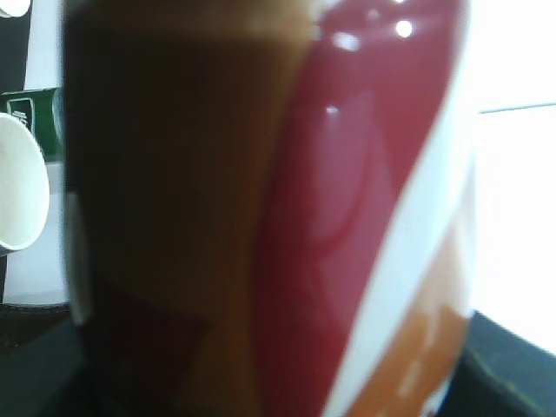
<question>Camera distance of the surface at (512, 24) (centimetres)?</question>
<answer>Maybe 51.4 cm.</answer>
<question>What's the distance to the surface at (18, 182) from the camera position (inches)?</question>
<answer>It's 12.5 in away.</answer>
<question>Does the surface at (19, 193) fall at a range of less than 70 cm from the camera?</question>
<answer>yes</answer>
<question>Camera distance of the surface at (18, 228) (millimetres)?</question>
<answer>That's 300 mm.</answer>
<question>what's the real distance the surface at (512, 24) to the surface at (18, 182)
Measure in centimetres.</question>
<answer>Around 54.5 cm.</answer>
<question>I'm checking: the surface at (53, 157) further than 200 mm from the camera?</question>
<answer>yes</answer>
